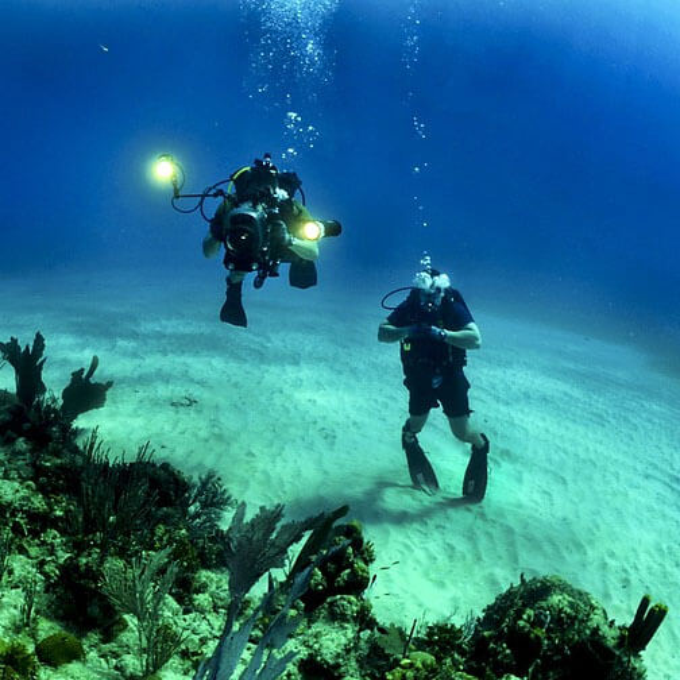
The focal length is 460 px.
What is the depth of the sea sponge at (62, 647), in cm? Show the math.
Opposite edges: (37, 657), (81, 641)
Actual size ≈ 19.3 cm
Size in the image = √((81 - 37)² + (657 - 641)²) = 47 px
Distance = focal length × actual size / size in the image = 460 × 19.3 / 47 = 188.9 cm
